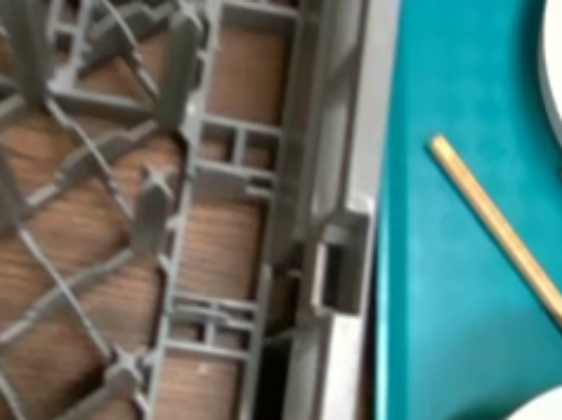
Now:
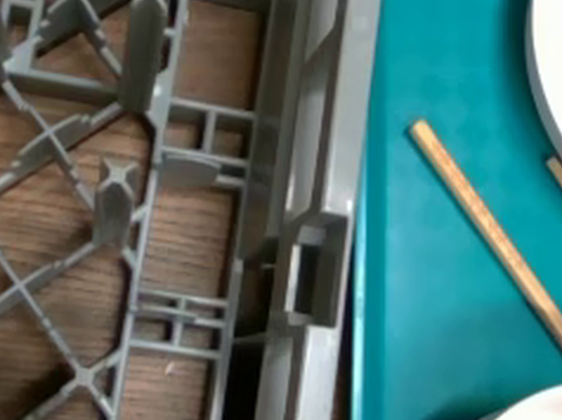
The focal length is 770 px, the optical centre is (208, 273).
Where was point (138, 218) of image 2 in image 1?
[172, 226]
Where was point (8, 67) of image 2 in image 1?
[52, 87]
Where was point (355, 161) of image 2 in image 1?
[376, 166]
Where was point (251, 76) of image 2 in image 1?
[278, 95]
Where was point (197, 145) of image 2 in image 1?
[227, 159]
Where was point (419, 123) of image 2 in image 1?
[437, 138]
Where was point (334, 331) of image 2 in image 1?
[358, 323]
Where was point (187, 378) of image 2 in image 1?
[218, 380]
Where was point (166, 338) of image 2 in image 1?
[199, 339]
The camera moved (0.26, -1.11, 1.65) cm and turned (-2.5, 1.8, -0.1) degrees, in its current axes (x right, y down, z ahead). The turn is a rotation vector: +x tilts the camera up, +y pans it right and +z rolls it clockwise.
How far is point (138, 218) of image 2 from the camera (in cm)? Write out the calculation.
Match in image 1: (172, 226)
Lens distortion: small
Corrected for the turn = (172, 226) rotated by (2.5, -1.8, 0.1) degrees = (148, 192)
Shift in y = 192 - 218 = -26 px
Pixels from centre = 192 - 273 = -81 px
Depth = (focal length * move down - pixels from centre * move ahead) / shift = (770 * (-1.11) - (-81) * 1.65) / (-26) = (-854.7 - (-133.65)) / (-26) = -721.05 / (-26) = 27.7 cm
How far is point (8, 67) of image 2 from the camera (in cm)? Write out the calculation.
Match in image 1: (52, 87)
Lens distortion: small
Corrected for the turn = (52, 87) rotated by (2.5, -1.8, 0.1) degrees = (25, 49)
Shift in y = 49 - 67 = -18 px
Pixels from centre = 49 - 273 = -224 px
Depth = (focal length * move down - pixels from centre * move ahead) / shift = (770 * (-1.11) - (-224) * 1.65) / (-18) = (-854.7 - (-369.6)) / (-18) = -485.1 / (-18) = 27.0 cm
